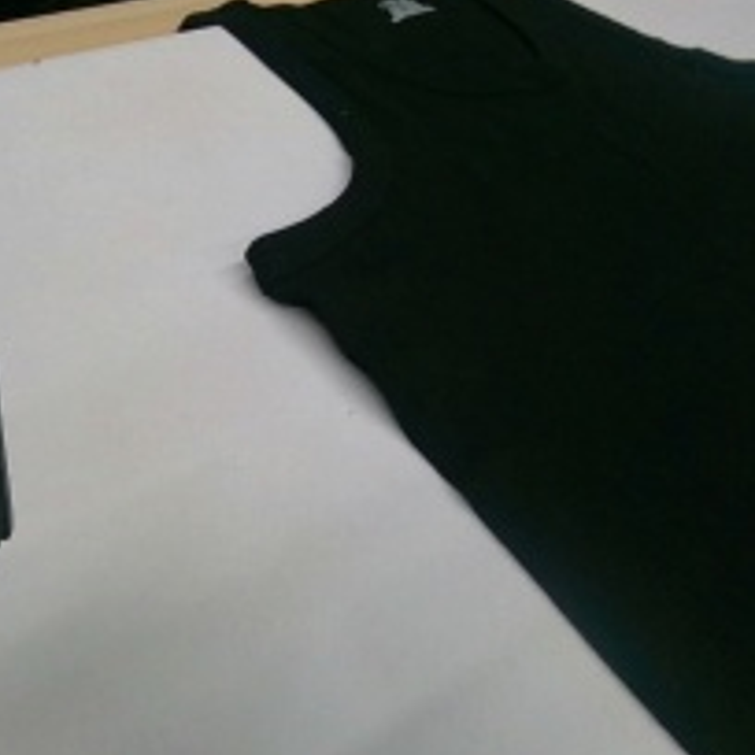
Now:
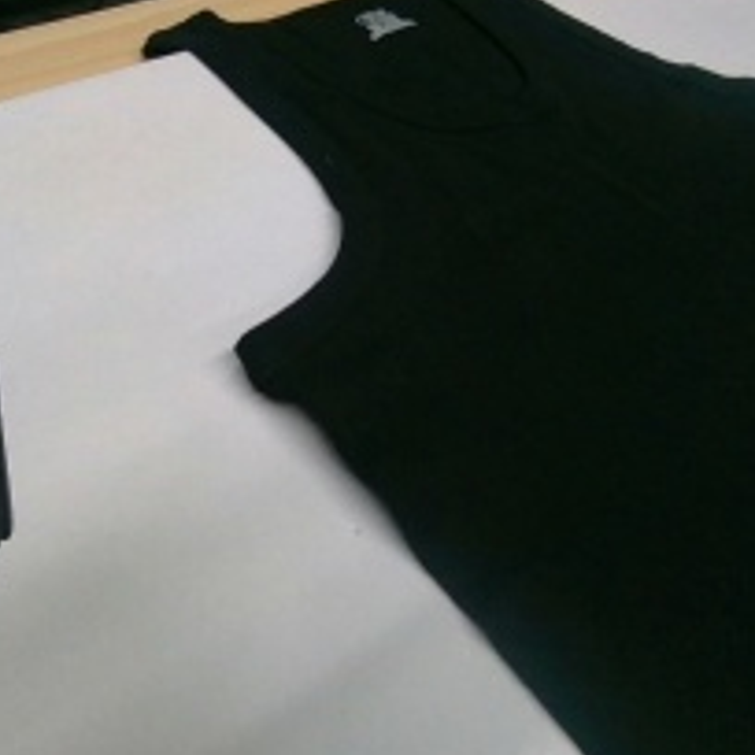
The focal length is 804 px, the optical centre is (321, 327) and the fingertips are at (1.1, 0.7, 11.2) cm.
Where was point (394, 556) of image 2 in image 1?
[387, 435]
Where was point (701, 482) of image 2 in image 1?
[687, 388]
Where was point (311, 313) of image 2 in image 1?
[319, 231]
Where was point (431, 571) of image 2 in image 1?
[420, 448]
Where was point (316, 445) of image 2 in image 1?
[320, 341]
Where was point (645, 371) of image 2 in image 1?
[638, 294]
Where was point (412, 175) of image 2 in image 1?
[423, 128]
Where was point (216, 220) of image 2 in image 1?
[236, 157]
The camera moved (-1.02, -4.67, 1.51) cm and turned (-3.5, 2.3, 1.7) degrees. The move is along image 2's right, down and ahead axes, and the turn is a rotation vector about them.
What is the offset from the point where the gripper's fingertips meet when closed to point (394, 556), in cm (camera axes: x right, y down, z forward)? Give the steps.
Match in image 1: (387, 435)
Lens distortion: small
Corrected for the turn = (387, 435) rotated by (3.5, -2.3, -1.7) degrees = (357, 384)
Parallax in y = 384 − 556 = -172 px
Pixels from centre = 384 − 327 = 57 px
Depth = (focal length × move down − pixels from centre × move ahead) / parallax = (804 × (-4.67) − 57 × 1.51) / (-172) = (-3754.68 − 86.07) / (-172) = -3840.75 / (-172) = 22.3 cm
Right of the camera = (x − centre x) × depth / focal length = (394 − 321) × 22.3 / 804 = 2.0 cm
Down from the camera = (y − centre y) × depth / focal length = (556 − 327) × 22.3 / 804 = 6.4 cm
From the fingertips = (right, down, depth) − fingertips = (2.0, 6.4, 22.3) − (1.1, 0.7, 11.2) = (0.9, 5.7, 11.1) cm
Between the fingers? no
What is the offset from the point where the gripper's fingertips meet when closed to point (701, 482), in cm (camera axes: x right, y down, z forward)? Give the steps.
Match in image 1: (687, 388)
Lens distortion: small
Corrected for the turn = (687, 388) rotated by (3.5, -2.3, -1.7) degrees = (649, 328)
Parallax in y = 328 − 482 = -154 px
Pixels from centre = 328 − 327 = 1 px
Depth = (focal length × move down − pixels from centre × move ahead) / parallax = (804 × (-4.67) − 1 × 1.51) / (-154) = (-3754.68 − 1.51) / (-154) = -3756.19 / (-154) = 24.4 cm
Right of the camera = (x − centre x) × depth / focal length = (701 − 321) × 24.4 / 804 = 11.5 cm
Down from the camera = (y − centre y) × depth / focal length = (482 − 327) × 24.4 / 804 = 4.7 cm
From the fingertips = (right, down, depth) − fingertips = (11.5, 4.7, 24.4) − (1.1, 0.7, 11.2) = (10.4, 4.0, 13.2) cm
Between the fingers? no
